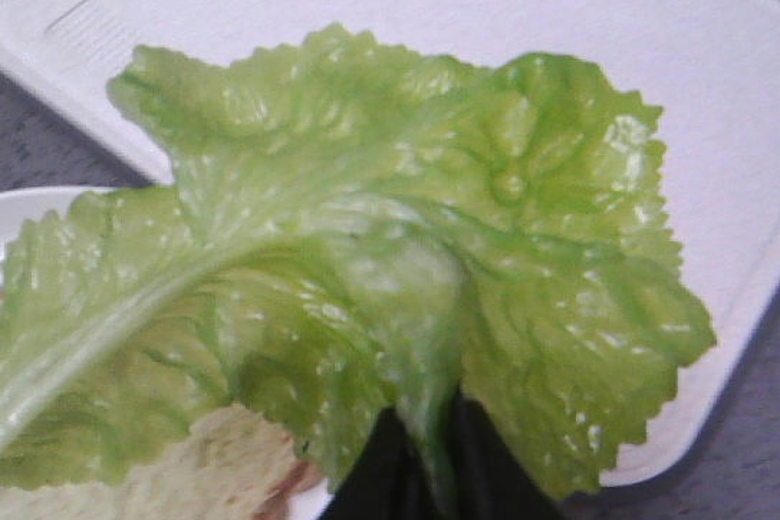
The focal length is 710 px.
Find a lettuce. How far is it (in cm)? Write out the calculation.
Pixel: (398, 226)
Edge pixels: (8, 250), (679, 273)
Size in pixels = √((679 − 8)² + (273 − 250)²) = 671 px
True size ≈ 12.2 cm
Distance = focal length × true size / size in pixels = 710 × 12.2 / 671 = 12.9 cm
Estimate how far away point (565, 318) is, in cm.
12.0
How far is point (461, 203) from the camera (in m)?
0.13
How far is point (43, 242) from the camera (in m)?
0.13
